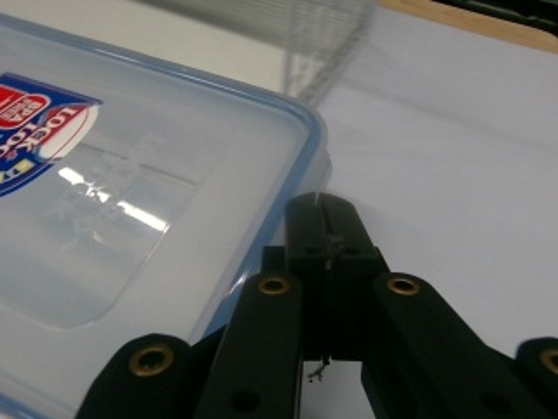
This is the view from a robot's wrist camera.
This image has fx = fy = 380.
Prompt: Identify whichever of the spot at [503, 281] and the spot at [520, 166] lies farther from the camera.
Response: the spot at [520, 166]

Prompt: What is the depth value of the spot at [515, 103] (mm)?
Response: 270 millimeters

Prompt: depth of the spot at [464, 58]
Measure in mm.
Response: 303 millimeters

